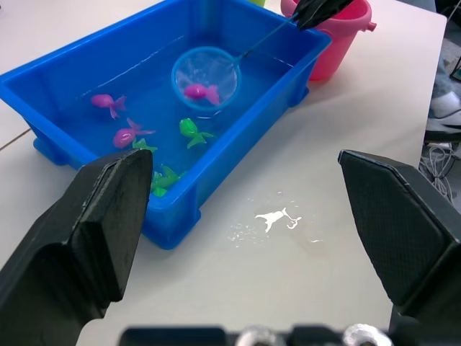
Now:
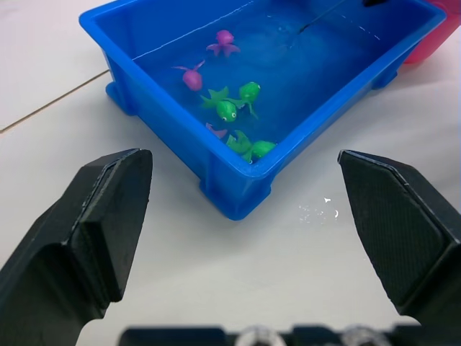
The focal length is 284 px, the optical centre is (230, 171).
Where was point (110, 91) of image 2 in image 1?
[38, 146]
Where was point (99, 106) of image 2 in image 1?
[29, 161]
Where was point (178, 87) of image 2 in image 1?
[105, 132]
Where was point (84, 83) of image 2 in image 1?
[12, 141]
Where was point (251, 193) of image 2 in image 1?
[178, 221]
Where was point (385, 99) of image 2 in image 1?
[301, 114]
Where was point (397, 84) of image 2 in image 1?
[310, 100]
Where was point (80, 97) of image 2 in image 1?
[8, 155]
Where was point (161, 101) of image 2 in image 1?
[75, 152]
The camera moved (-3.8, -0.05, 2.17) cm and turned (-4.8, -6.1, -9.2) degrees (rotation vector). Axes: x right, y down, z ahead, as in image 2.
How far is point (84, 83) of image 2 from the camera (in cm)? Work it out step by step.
Same point in image 1: (12, 141)
Lens distortion: too large to triangulate
Depth ≈ 29.3 cm
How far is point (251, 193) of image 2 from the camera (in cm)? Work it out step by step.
Same point in image 1: (178, 221)
Lens distortion: small
Without the rotation = (178, 221) rotated by (4.8, 6.1, 9.2) degrees = (204, 190)
Parallax in x = 204 − 251 = -47 px
Pixels from centre = 204 − 230 = -26 px
Depth = (focal length × move right − pixels from centre × move ahead) ÷ parallax = (284 × (-3.8) − (-26) × 2.17) ÷ (-47) = (-1079.2 − (-56.42)) ÷ (-47) = -1022.78 ÷ (-47) = 21.8 cm
